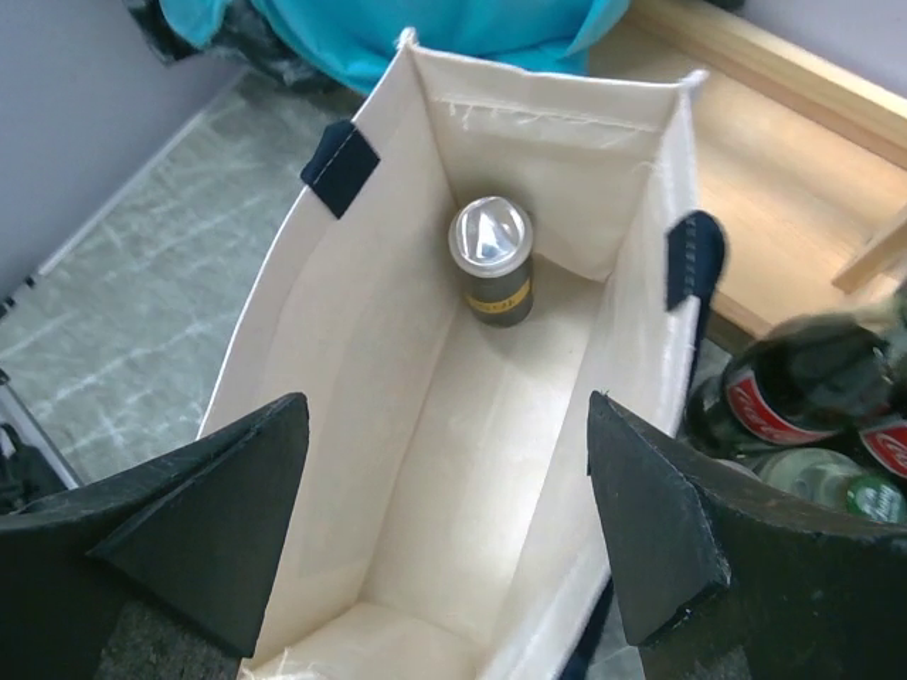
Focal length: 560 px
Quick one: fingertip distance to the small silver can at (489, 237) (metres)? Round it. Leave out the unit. 0.23
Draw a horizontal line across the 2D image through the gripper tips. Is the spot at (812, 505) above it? no
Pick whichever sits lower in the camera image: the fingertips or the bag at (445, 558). the bag at (445, 558)
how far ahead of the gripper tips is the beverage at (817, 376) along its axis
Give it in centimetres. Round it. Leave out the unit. 7
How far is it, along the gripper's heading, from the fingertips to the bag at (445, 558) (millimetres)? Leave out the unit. 68
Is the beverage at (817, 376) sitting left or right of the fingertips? right
